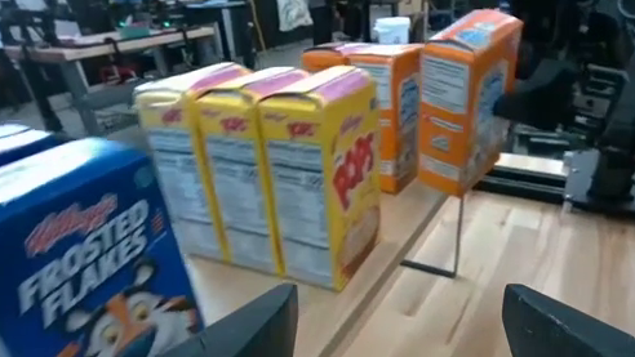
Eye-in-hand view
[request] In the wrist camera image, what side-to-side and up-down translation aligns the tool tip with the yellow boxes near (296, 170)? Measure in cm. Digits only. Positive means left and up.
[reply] (5, 1)
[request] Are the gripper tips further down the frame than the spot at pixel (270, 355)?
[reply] no
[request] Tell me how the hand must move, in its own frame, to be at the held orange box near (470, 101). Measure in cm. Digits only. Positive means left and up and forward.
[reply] (-6, 4, 20)
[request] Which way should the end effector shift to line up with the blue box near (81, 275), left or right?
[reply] left
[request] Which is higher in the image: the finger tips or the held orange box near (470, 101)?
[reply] the held orange box near (470, 101)
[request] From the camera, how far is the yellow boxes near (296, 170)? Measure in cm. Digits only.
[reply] 24
